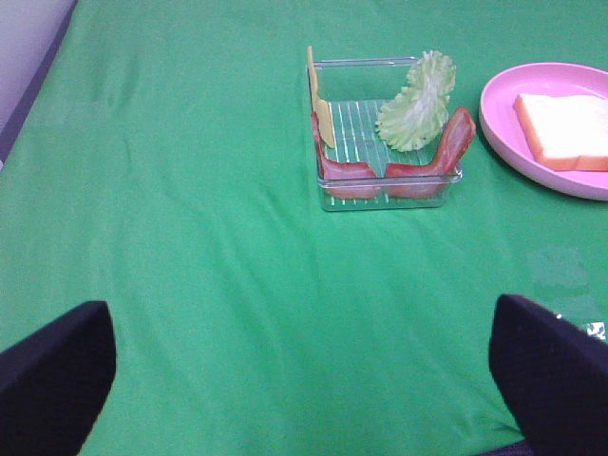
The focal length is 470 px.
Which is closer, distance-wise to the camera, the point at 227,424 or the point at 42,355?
the point at 42,355

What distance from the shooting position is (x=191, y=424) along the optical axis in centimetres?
33.6

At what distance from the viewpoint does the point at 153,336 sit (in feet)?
1.239

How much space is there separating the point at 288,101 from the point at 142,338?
0.324m

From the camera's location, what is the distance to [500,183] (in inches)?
19.12

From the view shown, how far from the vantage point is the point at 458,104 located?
22.38 inches

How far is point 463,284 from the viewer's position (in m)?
0.409

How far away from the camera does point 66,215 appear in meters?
0.457

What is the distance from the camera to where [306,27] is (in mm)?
681

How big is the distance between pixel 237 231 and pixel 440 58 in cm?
27.2

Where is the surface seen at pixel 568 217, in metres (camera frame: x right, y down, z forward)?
(0.257, 0.010, 0.457)

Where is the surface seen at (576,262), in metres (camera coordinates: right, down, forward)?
(0.245, 0.050, 0.425)

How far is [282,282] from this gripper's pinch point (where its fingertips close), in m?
0.292

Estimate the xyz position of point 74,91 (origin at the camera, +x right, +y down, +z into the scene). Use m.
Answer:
(-0.280, -0.142, 0.582)

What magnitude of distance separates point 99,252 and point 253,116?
0.231m

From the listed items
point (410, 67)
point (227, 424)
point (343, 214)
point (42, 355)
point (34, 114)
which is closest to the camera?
point (42, 355)

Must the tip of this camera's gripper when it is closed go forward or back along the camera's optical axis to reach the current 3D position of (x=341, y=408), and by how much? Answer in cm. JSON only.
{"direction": "forward", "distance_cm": 22.3}

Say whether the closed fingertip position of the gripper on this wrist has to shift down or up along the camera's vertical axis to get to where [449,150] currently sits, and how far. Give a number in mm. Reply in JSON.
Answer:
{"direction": "up", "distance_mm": 86}

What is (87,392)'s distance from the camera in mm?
106

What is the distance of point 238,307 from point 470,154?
0.300 metres

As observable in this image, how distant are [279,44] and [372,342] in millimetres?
442

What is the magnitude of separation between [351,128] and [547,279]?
253 millimetres

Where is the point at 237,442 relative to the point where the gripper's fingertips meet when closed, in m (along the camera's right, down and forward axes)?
(-0.045, 0.132, 0.208)

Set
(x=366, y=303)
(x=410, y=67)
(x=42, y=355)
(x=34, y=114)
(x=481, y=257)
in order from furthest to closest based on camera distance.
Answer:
(x=34, y=114) → (x=410, y=67) → (x=481, y=257) → (x=366, y=303) → (x=42, y=355)

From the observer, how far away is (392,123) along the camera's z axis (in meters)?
0.517

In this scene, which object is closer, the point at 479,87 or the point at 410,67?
the point at 410,67

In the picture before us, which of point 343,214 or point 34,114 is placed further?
point 34,114
